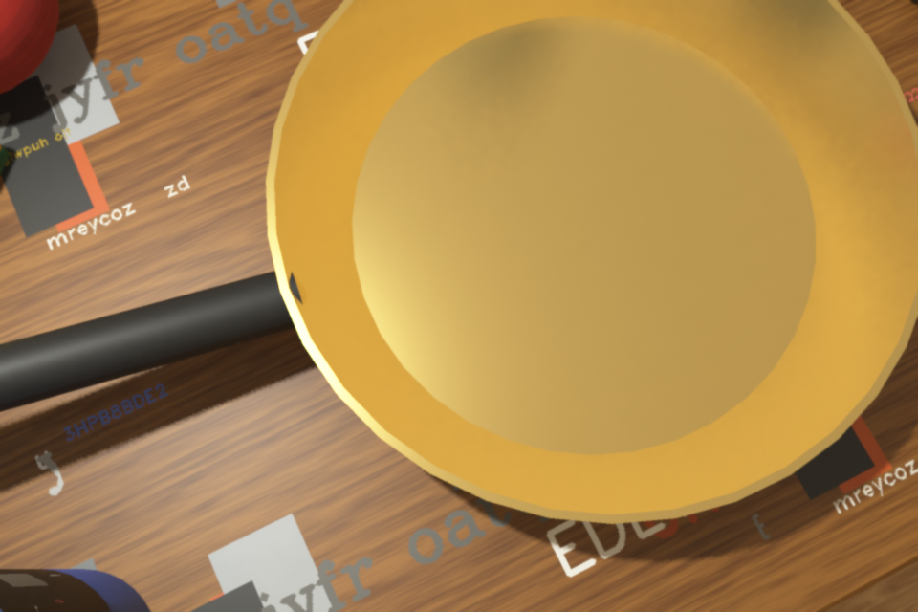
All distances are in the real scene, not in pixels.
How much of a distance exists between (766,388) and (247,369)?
7.83 inches

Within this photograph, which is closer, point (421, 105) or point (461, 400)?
point (461, 400)

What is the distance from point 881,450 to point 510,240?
0.163 meters

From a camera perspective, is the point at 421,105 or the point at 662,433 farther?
the point at 421,105

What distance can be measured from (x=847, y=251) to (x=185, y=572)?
0.277 meters

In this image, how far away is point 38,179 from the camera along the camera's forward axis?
1.299ft

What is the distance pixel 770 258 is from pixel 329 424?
0.185 meters

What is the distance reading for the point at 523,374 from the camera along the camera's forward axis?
373 mm

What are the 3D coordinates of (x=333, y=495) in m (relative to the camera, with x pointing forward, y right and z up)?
(0.364, -0.047, -0.071)

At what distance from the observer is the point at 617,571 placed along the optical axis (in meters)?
0.358

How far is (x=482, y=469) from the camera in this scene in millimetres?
334

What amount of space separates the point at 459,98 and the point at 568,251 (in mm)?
79

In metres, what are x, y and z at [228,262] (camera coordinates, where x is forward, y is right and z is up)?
(0.387, -0.092, 0.017)

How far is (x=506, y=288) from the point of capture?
1.252 ft

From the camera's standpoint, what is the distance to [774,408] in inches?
14.01

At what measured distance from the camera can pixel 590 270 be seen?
0.384m

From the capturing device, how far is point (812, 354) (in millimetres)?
363

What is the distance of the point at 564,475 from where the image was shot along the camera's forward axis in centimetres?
34.5

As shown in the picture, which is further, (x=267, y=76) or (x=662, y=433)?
(x=267, y=76)

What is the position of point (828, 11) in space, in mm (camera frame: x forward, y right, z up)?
(371, 141, 112)

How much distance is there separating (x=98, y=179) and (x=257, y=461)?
0.134m
